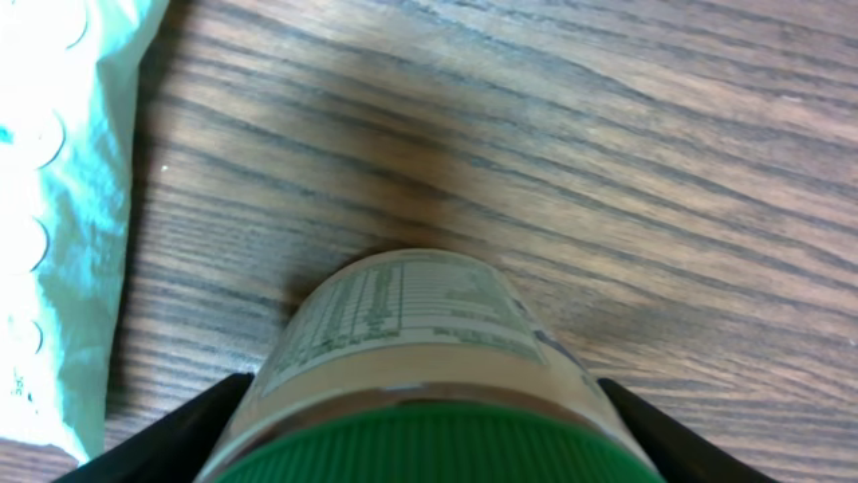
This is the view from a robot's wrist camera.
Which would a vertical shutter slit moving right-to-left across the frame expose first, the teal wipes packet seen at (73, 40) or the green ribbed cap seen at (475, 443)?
the green ribbed cap
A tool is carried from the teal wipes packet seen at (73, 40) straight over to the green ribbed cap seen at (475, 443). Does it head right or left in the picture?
right
